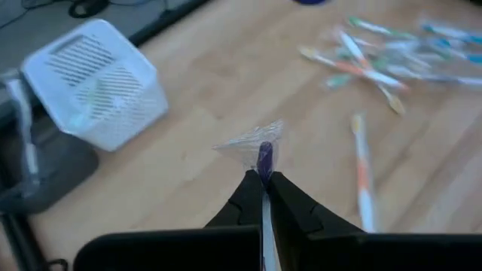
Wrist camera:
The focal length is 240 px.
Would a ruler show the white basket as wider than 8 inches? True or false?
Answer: False
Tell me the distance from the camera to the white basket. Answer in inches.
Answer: About 18.2 inches
